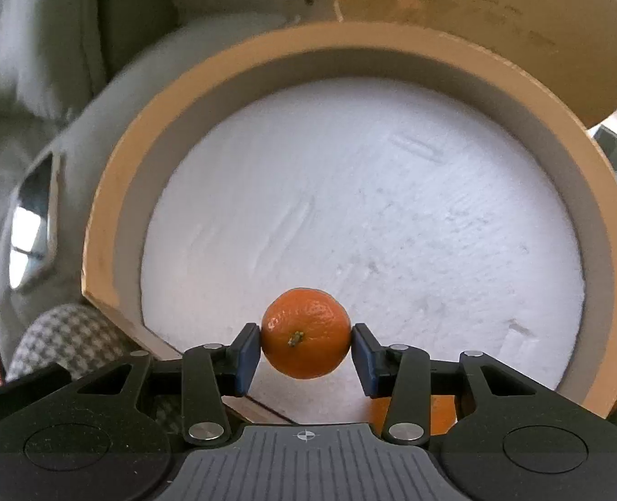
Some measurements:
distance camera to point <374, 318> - 0.21 meters
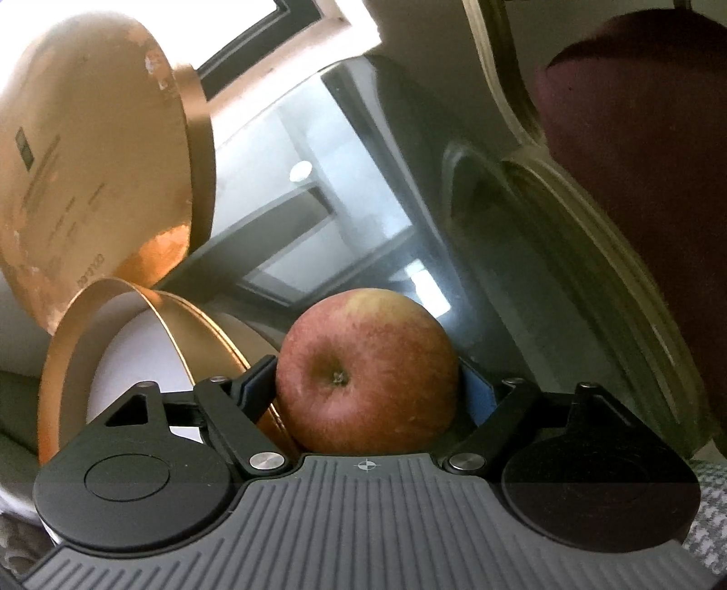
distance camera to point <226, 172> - 0.31 meters
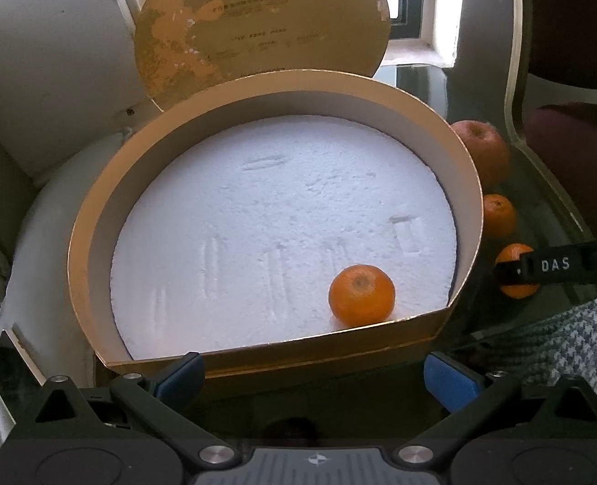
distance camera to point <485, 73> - 0.48 meters
